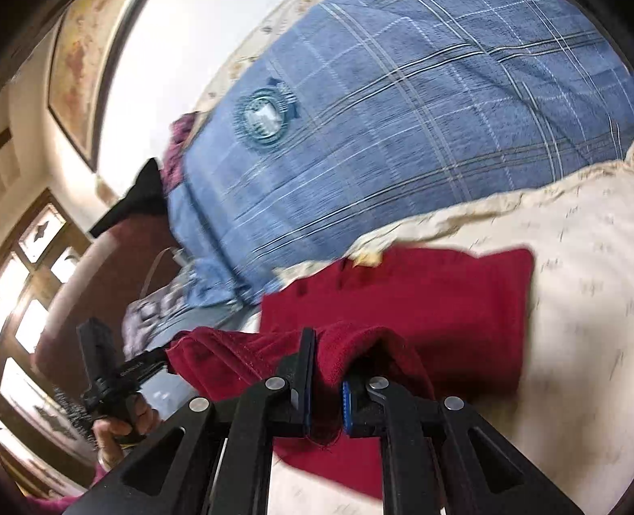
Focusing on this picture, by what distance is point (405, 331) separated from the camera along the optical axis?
0.212m

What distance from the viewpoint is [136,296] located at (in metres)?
0.682

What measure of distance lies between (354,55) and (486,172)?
0.243m

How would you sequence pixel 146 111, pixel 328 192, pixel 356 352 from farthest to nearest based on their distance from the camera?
pixel 146 111, pixel 328 192, pixel 356 352

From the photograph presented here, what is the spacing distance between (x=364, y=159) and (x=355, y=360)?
1.046 ft

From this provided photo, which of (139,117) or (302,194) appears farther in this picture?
(139,117)

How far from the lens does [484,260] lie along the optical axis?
0.206 metres

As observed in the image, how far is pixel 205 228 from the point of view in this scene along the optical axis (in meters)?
0.622

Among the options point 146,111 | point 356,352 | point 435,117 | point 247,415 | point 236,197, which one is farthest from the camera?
point 146,111

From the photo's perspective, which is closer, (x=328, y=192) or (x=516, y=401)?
(x=516, y=401)

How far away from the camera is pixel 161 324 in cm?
62.2

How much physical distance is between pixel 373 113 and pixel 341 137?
0.062 metres

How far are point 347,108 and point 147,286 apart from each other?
800mm

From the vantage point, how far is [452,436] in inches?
1.91

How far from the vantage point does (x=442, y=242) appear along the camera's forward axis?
312 millimetres

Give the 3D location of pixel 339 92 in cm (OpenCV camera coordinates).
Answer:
(3.2, -24.5, 31.1)

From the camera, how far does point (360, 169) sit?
0.353 meters

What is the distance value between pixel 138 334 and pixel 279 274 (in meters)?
0.508

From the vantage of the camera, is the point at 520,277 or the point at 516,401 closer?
the point at 516,401

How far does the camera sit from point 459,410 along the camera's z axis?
0.191 ft

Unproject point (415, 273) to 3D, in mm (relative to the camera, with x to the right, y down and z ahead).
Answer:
(122, 19, 294)

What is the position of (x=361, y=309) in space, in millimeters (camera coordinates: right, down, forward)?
(53, 61, 289)

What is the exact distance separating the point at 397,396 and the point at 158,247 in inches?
35.35
